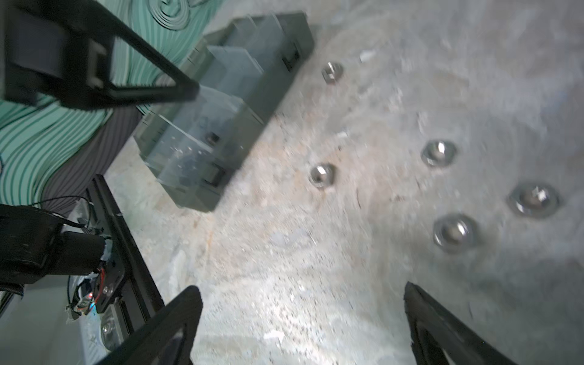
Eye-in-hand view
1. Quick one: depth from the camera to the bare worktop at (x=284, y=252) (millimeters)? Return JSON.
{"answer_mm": 217}
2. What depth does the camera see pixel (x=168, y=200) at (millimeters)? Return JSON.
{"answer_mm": 354}
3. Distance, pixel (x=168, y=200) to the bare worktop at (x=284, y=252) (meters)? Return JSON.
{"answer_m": 0.255}
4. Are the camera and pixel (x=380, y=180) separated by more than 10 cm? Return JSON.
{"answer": true}
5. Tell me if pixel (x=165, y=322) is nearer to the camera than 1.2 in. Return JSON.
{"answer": false}
